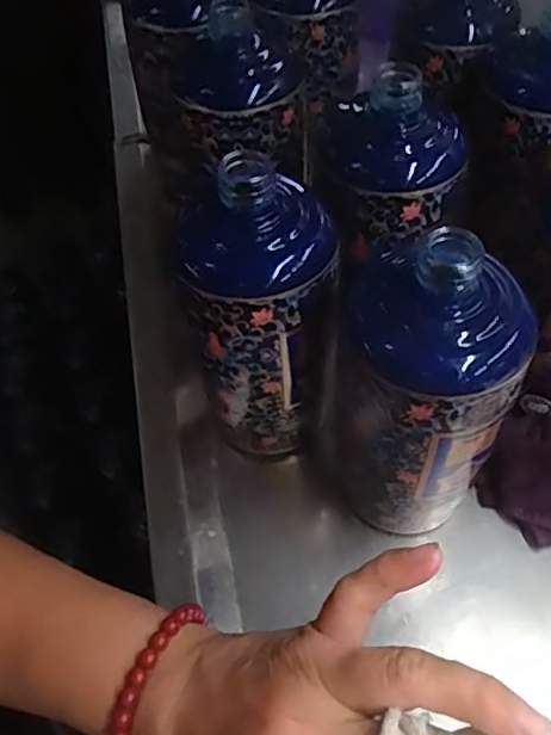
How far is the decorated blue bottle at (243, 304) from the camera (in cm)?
35.7
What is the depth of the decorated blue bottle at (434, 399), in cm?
31.9
